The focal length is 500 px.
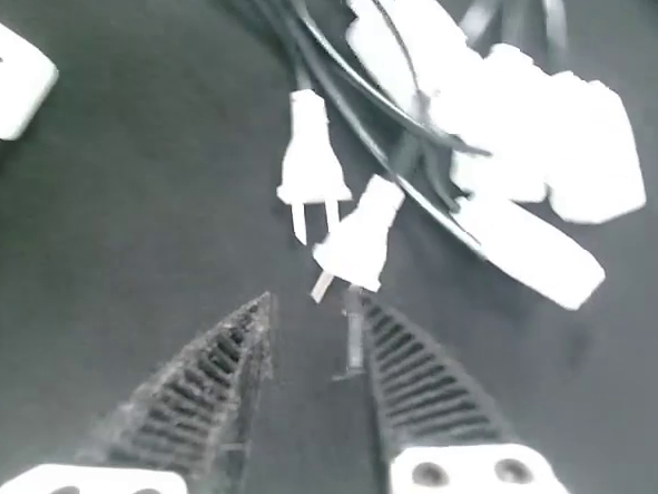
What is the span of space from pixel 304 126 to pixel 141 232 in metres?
0.071

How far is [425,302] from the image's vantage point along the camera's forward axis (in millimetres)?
217

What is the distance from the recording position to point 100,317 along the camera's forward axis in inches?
7.07

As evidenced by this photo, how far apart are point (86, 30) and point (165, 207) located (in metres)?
0.065

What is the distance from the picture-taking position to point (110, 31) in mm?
174

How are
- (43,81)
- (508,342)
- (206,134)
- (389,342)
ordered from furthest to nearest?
(508,342)
(206,134)
(43,81)
(389,342)

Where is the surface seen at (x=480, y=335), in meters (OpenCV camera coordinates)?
(0.067, 0.039, 0.226)

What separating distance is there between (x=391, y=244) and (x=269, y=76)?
8.2cm

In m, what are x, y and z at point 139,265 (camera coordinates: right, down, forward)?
(-0.069, 0.007, 0.182)

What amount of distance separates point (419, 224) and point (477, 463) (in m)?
0.144

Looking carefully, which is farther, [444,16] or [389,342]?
[444,16]

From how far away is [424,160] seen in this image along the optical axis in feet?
0.696

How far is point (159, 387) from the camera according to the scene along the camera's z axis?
9.3 centimetres

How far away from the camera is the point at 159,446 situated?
0.270ft

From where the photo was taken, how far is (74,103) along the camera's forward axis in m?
0.172

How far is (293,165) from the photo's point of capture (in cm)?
18.8

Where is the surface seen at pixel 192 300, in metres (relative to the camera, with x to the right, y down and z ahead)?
(-0.051, 0.020, 0.189)

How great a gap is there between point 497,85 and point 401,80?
0.039m

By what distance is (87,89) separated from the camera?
173 mm

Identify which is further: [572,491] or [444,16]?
[572,491]

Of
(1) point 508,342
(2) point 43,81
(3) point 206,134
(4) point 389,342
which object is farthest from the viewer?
(1) point 508,342

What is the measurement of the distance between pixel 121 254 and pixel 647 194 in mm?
239

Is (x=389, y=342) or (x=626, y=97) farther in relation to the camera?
(x=626, y=97)
